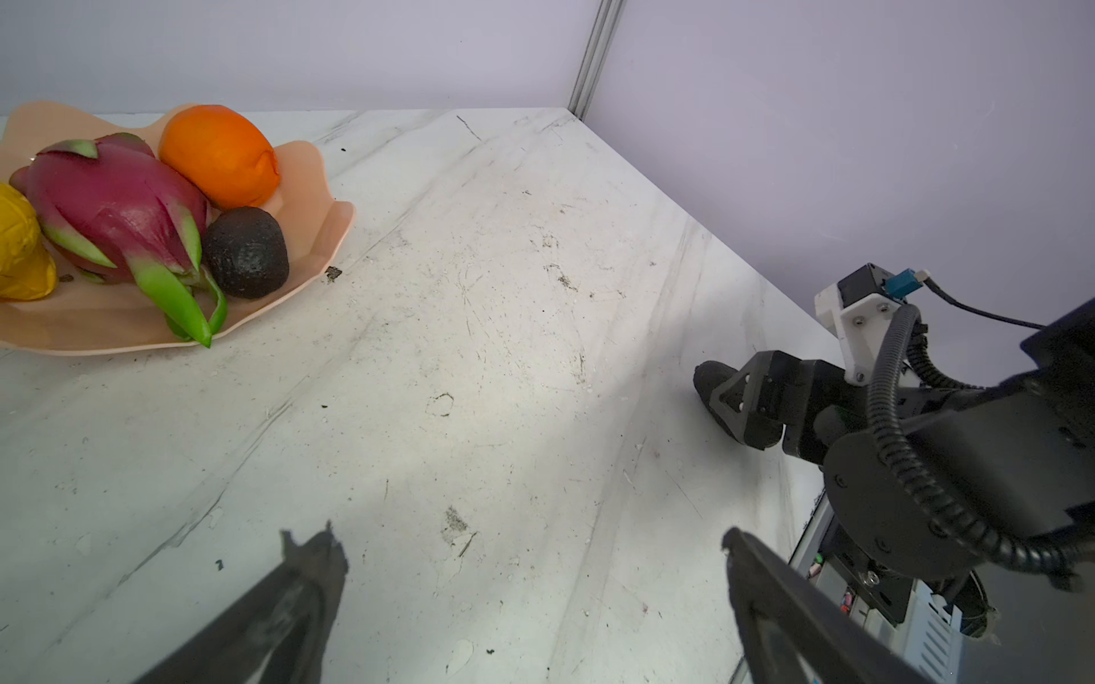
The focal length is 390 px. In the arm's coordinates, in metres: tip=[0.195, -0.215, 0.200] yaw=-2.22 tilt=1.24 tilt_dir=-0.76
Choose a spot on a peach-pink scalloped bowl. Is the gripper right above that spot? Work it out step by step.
Peach-pink scalloped bowl: at (323, 237)
Where the gripper would land: (441, 657)
Gap right in the picture ≈ -0.147 m
Gap up in the picture ≈ 0.258 m
Picture right, in the arm's axes = (cos(yaw), sin(yaw)) = (cos(-2.22), sin(-2.22)) = (-0.605, -0.797)
Picture up, in the arm's axes = (-sin(yaw), cos(yaw)) = (0.797, -0.605)
Move = gap right * picture right + gap up * picture up = -0.147 * (-0.605, -0.797) + 0.258 * (0.797, -0.605) = (0.295, -0.039) m
Target = tip + move = (0.195, -0.215) + (0.295, -0.039) = (0.490, -0.254) m
Distance to move = sqrt(0.295^2 + (-0.039)^2) = 0.298 m
Lined up (within 0.02 m)? 0.298 >= 0.02, so no
